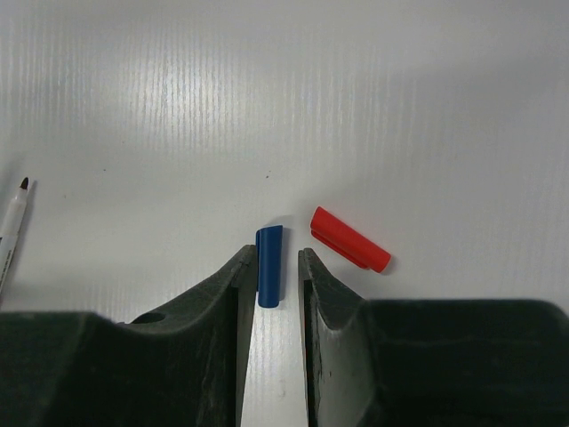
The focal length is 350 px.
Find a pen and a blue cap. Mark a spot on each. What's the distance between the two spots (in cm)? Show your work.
Pen: pixel (16, 208), depth ≈ 21.1 cm
Blue cap: pixel (269, 236), depth ≈ 17.4 cm
Offset across the image ≈ 15.8 cm
Depth offset = 21.1 - 17.4 = 3.7 cm
Distance = √(offset across the image² + depth offset²) = √(15.8² + 3.7²) = 16.2 cm
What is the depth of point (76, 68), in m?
0.202
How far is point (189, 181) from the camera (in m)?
0.190
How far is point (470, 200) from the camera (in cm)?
16.2
